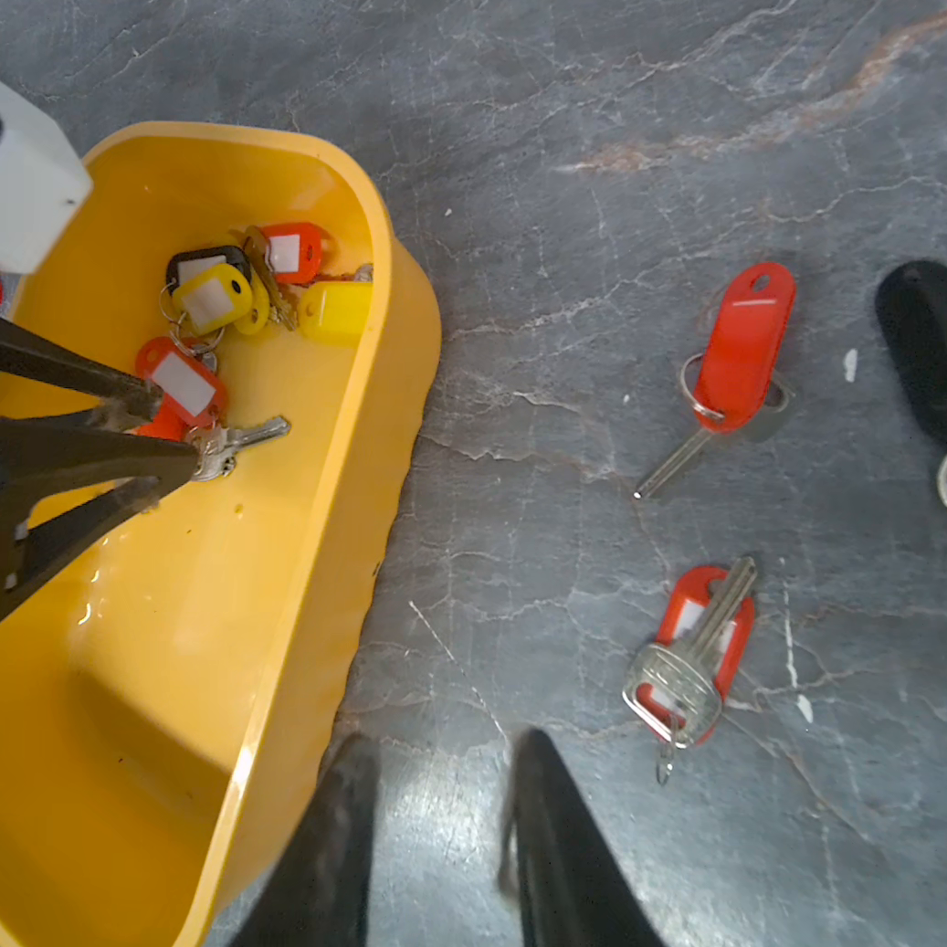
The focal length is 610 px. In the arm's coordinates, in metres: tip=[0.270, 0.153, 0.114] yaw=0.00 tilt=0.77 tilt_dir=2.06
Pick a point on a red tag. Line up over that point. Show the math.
Red tag: pixel (690, 599)
Going straight down, the gripper lands at: (592, 639)
Offset right in the image ≈ 0.030 m
Offset up in the image ≈ 0.013 m
Image right, in the arm's axes = (cos(yaw), sin(yaw)) = (cos(0.00), sin(0.00)) = (1.000, 0.000)
Image up, in the arm's axes = (-sin(yaw), cos(yaw)) = (0.000, 1.000)
Move = offset right × image right + offset up × image up = 0.030 × (1.000, 0.000) + 0.013 × (0.000, 1.000) = (0.030, 0.013) m
New position = tip + move = (0.270, 0.153) + (0.030, 0.013) = (0.300, 0.166) m
Length of the move = √(0.030² + 0.013²) = 0.033 m
Lined up to begin with (within 0.02 m)? 0.033 ≥ 0.02, so no
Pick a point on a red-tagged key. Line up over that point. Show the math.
Red-tagged key: pixel (739, 390)
Going straight down, the gripper lands at: (592, 639)
Offset right in the image ≈ 0.047 m
Offset up in the image ≈ 0.067 m
Image right, in the arm's axes = (cos(yaw), sin(yaw)) = (cos(0.00), sin(0.00)) = (1.000, 0.000)
Image up, in the arm's axes = (-sin(yaw), cos(yaw)) = (0.000, 1.000)
Move = offset right × image right + offset up × image up = 0.047 × (1.000, 0.000) + 0.067 × (0.000, 1.000) = (0.047, 0.067) m
New position = tip + move = (0.270, 0.153) + (0.047, 0.067) = (0.317, 0.220) m
Length of the move = √(0.047² + 0.067²) = 0.082 m
Lined up to begin with (within 0.02 m)? 0.082 ≥ 0.02, so no
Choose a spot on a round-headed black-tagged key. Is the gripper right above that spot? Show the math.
Round-headed black-tagged key: pixel (928, 314)
Going straight down, the gripper lands at: (592, 639)
Offset right in the image ≈ 0.095 m
Offset up in the image ≈ 0.086 m
Image right, in the arm's axes = (cos(yaw), sin(yaw)) = (cos(0.00), sin(0.00)) = (1.000, 0.000)
Image up, in the arm's axes = (-sin(yaw), cos(yaw)) = (0.000, 1.000)
Move = offset right × image right + offset up × image up = 0.095 × (1.000, 0.000) + 0.086 × (0.000, 1.000) = (0.095, 0.086) m
New position = tip + move = (0.270, 0.153) + (0.095, 0.086) = (0.365, 0.239) m
Length of the move = √(0.095² + 0.086²) = 0.128 m
Lined up (within 0.02 m)? 0.128 ≥ 0.02, so no
